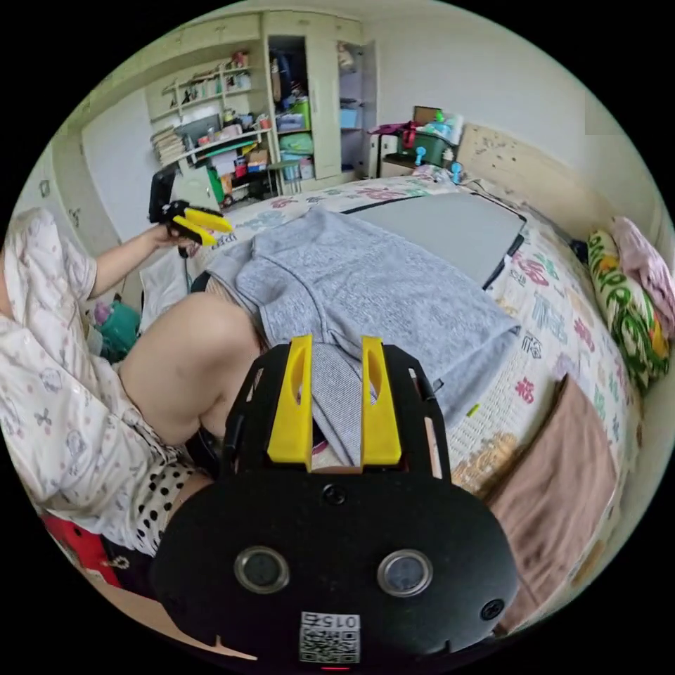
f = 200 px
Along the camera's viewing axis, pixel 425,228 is 86 cm out.
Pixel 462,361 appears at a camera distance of 45 cm.
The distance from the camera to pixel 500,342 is 48 cm.
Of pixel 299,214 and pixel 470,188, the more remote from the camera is pixel 470,188.
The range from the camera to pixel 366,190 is 131 cm.
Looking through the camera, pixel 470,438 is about 37 cm away.
